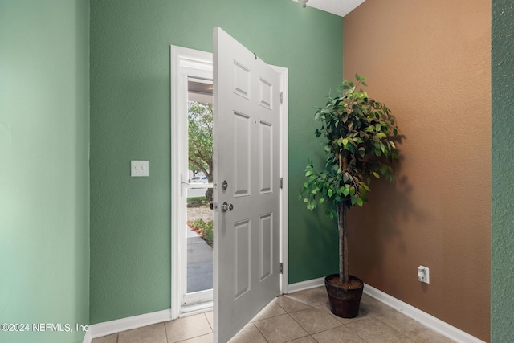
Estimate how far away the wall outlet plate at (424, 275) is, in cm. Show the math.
Endpoints: (423, 265), (423, 282)
True size ≈ 12.9 cm
Size in the image = 282 − 265 = 17 px
Focal length ≈ 260 px
Depth = focal length × true size ÷ size in the image = 260 × 12.9 ÷ 17 = 197.3 cm
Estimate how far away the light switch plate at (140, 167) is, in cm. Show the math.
Endpoints: (130, 168), (148, 168)
True size ≈ 13.6 cm
Size in the image = 148 − 130 = 18 px
Depth = focal length × true size ÷ size in the image = 260 × 13.6 ÷ 18 = 196.4 cm
